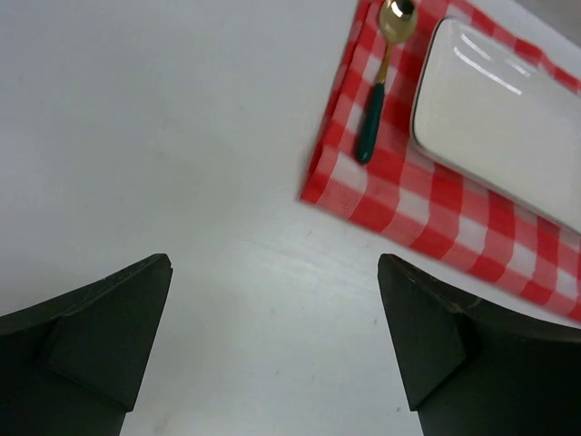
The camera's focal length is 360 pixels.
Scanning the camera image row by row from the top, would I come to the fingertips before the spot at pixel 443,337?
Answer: yes
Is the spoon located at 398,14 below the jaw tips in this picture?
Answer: no
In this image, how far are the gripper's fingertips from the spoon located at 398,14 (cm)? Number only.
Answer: 30.8
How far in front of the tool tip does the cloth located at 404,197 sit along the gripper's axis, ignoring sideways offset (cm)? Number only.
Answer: 12.6
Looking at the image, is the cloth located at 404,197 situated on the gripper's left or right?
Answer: right
